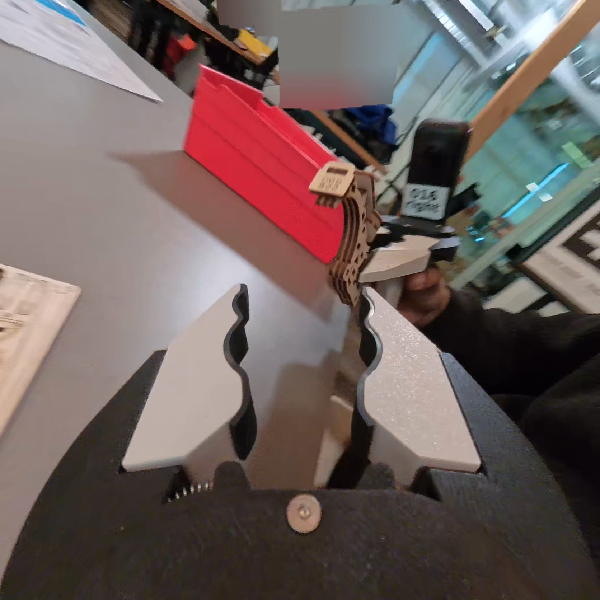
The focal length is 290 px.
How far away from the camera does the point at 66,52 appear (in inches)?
16.67

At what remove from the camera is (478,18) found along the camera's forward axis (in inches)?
159.49

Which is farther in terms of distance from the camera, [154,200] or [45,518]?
[154,200]

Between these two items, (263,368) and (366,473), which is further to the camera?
(263,368)

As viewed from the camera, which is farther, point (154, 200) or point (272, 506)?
point (154, 200)

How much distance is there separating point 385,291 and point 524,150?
6055 mm

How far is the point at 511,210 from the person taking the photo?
4.792 metres

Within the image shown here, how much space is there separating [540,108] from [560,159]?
30.50 inches

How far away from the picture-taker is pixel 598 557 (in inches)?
5.62

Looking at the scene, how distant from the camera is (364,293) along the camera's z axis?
12.4cm

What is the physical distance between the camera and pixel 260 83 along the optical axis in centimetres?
343.7

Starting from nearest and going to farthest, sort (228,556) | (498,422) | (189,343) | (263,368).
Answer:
(228,556) → (498,422) → (189,343) → (263,368)

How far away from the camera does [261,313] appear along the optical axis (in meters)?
0.278

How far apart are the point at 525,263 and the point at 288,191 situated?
0.625m

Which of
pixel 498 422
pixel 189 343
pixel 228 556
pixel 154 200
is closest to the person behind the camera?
pixel 228 556

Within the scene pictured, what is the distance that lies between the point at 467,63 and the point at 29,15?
247.49 inches

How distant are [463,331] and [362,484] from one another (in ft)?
1.139

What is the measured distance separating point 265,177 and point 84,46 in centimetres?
36.5

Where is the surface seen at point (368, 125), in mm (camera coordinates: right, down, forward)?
(342, -861, 1479)

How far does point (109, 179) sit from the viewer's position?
283 millimetres

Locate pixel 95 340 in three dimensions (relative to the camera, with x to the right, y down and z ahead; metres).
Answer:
(-0.118, 0.024, 0.170)

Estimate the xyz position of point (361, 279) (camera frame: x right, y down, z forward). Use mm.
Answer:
(37, -11, 169)

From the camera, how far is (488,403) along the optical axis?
0.236 ft
